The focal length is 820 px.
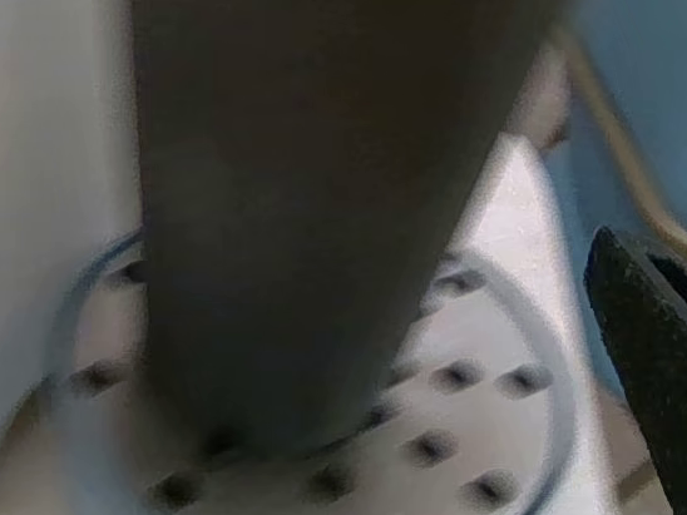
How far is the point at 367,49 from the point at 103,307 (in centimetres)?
12.8

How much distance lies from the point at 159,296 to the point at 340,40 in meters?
0.080

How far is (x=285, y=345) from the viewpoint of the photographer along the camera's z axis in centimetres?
17.2

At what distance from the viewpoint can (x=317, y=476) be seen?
0.638ft

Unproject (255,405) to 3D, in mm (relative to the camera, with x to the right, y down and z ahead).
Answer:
(-21, 33, 184)

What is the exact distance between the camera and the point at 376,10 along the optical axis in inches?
4.73

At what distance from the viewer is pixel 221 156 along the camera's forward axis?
14.4cm

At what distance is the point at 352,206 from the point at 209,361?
55mm

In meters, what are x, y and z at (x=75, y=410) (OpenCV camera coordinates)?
(-0.067, 0.038, 0.197)

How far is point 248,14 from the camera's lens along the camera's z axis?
12.4 centimetres

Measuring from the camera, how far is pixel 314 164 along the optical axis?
0.140m

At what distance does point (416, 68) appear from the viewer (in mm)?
128

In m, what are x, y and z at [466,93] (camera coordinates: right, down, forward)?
(0.019, -0.026, 0.135)

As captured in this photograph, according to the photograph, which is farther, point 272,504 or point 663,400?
point 272,504

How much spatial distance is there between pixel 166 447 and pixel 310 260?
2.69 inches

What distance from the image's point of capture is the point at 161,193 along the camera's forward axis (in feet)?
0.520

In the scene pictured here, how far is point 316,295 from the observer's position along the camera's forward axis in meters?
0.163

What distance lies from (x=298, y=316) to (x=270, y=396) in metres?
0.026

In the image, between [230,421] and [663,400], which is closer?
[663,400]

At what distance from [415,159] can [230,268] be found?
0.043 m
